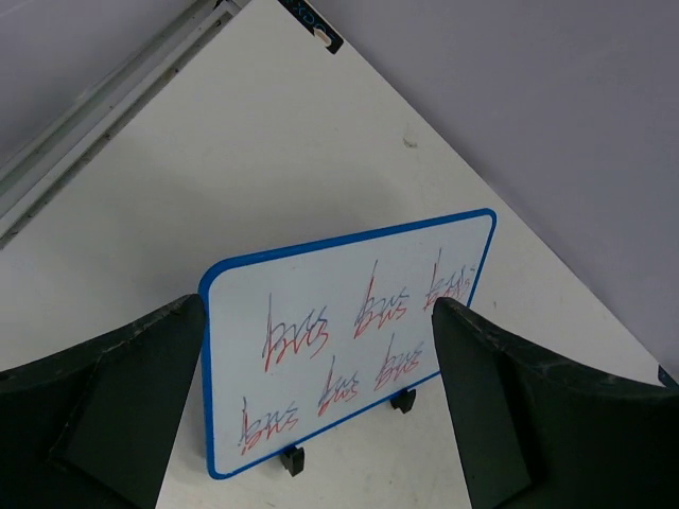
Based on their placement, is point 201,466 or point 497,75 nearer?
point 201,466

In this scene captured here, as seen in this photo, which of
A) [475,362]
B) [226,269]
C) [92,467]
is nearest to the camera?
[92,467]

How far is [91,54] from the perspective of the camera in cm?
35.6

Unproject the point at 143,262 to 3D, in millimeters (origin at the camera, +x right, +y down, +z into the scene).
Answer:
(-169, 4, 374)

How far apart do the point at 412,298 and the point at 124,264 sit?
261 millimetres

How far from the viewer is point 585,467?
0.199 feet

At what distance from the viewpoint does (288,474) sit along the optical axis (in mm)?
403

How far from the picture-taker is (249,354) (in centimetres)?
30.2

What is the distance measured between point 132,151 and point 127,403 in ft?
1.152

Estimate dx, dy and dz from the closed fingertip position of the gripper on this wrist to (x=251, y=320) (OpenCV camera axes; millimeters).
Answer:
(-50, 26, 139)

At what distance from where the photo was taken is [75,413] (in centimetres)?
7.6

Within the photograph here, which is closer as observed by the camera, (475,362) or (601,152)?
(475,362)

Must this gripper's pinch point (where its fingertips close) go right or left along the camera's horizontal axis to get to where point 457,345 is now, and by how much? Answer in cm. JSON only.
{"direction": "right", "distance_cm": 4.2}

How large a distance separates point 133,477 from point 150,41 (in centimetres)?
46.9

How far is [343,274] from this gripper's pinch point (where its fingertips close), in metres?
0.171

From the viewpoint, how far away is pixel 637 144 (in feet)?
1.666

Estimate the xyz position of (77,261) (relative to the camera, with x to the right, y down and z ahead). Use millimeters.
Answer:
(-213, 2, 347)

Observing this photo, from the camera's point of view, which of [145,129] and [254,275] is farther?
[145,129]

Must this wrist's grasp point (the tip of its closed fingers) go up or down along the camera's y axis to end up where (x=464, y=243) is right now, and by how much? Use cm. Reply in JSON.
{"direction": "up", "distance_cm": 3.1}

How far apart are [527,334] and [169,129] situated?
56.8 cm

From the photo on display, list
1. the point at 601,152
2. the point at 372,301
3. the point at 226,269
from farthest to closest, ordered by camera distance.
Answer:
the point at 601,152 > the point at 372,301 > the point at 226,269

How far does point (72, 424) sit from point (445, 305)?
0.344ft

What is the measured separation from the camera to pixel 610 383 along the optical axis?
0.073 meters

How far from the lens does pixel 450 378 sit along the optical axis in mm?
127

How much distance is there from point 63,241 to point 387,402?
36.6 centimetres

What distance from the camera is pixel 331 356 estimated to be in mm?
360

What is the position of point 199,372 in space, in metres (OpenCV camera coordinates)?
(-0.119, 0.104, 0.376)
